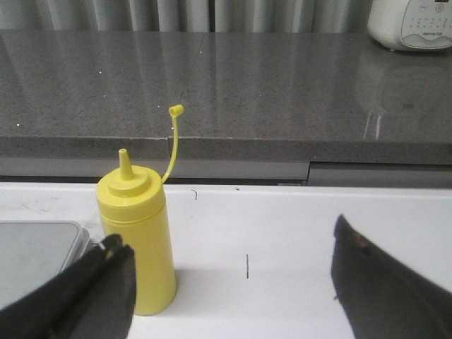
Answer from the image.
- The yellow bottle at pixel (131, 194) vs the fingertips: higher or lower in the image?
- The yellow bottle at pixel (131, 194) is higher in the image.
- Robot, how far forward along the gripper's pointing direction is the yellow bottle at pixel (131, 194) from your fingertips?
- About 17.8 centimetres, forward only.
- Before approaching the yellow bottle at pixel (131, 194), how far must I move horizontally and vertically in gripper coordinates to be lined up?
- The gripper should go 8.6 centimetres left and 6.4 centimetres down.
